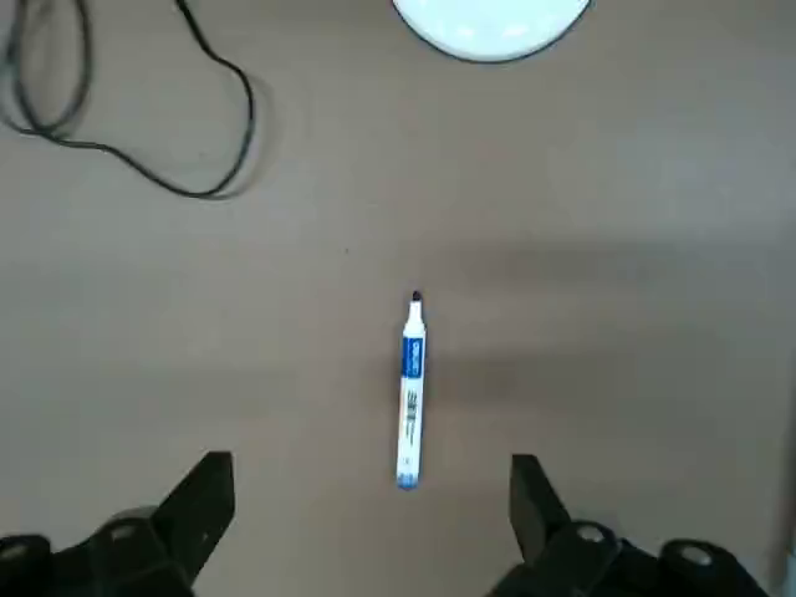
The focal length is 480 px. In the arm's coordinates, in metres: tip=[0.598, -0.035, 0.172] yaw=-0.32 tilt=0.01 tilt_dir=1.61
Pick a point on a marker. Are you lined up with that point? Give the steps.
Marker: pixel (411, 422)
Where the gripper would land: (393, 348)
Gap right in the picture ≈ 0.012 m
Gap up in the picture ≈ -0.050 m
Picture right, in the arm's axes = (cos(yaw), sin(yaw)) = (cos(-0.32), sin(-0.32)) = (0.949, -0.315)
Picture up, in the arm's axes = (-sin(yaw), cos(yaw)) = (0.315, 0.949)
Move = gap right × picture right + gap up × picture up = 0.012 × (0.949, -0.315) + (-0.050) × (0.315, 0.949) = (-0.004, -0.051) m
Target = tip + move = (0.598, -0.035) + (-0.004, -0.051) = (0.594, -0.086) m
Distance to move = √((-0.004)² + (-0.051)²) = 0.051 m
Lined up (within 0.02 m)? 0.051 ≥ 0.02, so no
